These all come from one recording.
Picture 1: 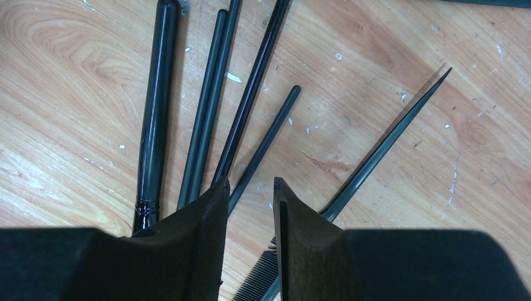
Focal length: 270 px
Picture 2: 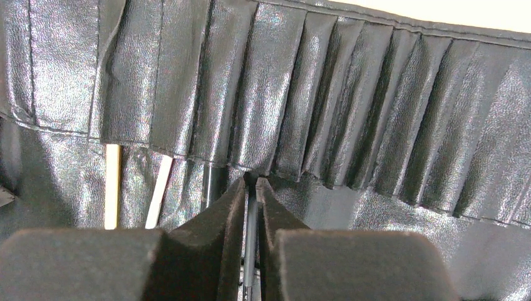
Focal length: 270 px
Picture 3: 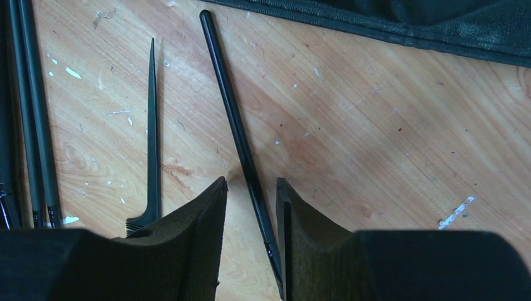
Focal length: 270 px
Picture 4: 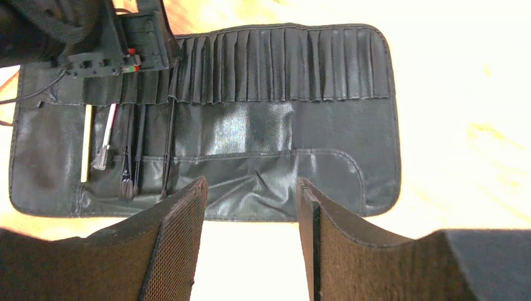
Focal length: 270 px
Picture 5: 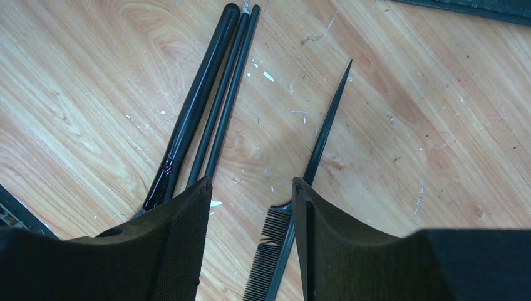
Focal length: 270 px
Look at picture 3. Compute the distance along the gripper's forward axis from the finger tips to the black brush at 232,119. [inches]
0.7 inches.
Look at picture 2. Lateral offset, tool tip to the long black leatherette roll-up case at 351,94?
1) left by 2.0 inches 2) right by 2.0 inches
2) right by 2.0 inches
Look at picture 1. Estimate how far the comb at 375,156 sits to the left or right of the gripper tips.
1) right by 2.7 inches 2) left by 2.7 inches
1) right by 2.7 inches
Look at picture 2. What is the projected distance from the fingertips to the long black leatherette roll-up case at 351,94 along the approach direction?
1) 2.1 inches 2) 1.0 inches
2) 1.0 inches
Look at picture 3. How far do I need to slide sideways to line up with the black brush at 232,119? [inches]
Left by 0.4 inches.
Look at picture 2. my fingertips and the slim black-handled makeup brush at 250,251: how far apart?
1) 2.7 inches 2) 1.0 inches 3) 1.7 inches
3) 1.7 inches
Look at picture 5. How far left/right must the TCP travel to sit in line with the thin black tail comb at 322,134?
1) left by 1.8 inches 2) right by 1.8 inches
2) right by 1.8 inches
